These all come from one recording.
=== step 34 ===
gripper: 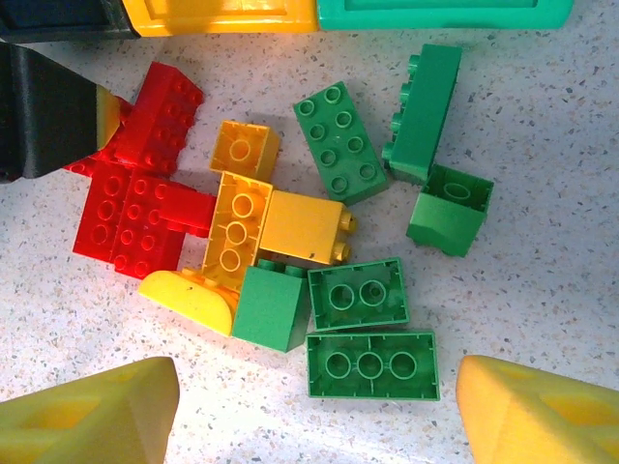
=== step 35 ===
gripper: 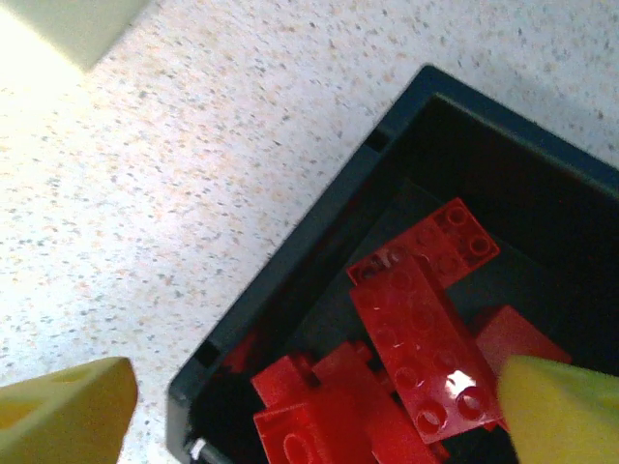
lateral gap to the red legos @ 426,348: right 4.1 cm
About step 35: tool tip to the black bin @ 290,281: 3.9 cm
